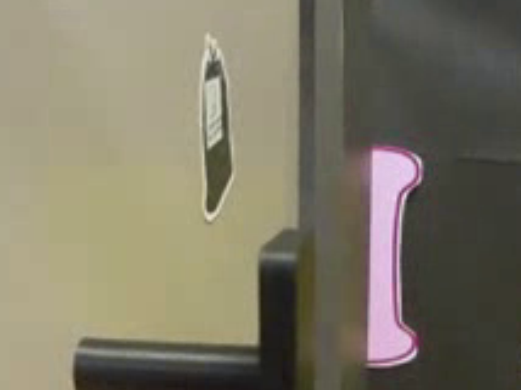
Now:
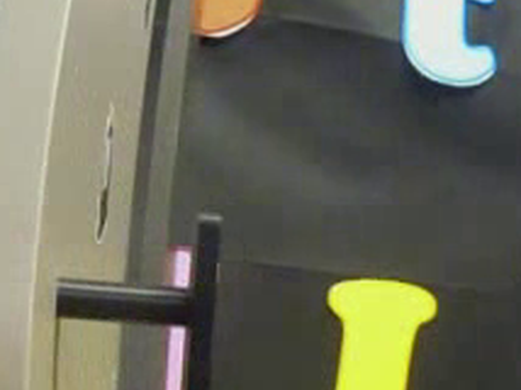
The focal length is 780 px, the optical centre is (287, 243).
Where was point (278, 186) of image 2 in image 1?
[479, 74]
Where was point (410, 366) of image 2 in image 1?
out of view
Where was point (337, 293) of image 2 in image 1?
out of view
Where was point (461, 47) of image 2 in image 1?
out of view
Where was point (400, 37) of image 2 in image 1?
out of view
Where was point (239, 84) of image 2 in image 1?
out of view
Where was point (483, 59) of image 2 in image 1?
out of view
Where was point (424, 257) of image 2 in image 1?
out of view
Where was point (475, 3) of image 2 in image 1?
out of view
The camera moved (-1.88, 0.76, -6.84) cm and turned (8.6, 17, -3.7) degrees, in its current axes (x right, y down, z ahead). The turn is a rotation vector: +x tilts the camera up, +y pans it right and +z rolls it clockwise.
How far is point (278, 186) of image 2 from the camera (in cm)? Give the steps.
Match in image 1: (479, 74)
Lens distortion: too large to triangulate
Estimated depth ≈ 101.9 cm
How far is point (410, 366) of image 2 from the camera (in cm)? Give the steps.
Match in image 1: out of view, so can't triangulate
Estimated depth ≈ 103.7 cm
